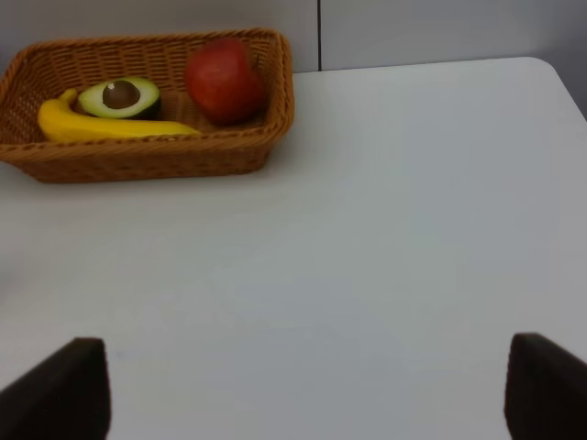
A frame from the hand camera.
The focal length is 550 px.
Does the tan basket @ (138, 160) lie left or right of the jaws?
[a] right
[b] left
[b]
Quick sanity check: is the apple closer than 80 cm to the end effector tips?
[a] Yes
[b] No
[a]
Along the approach direction, how far is the tan basket past the fingertips?
[a] 39.3 cm
[b] 13.2 cm
[c] 22.8 cm
[a]
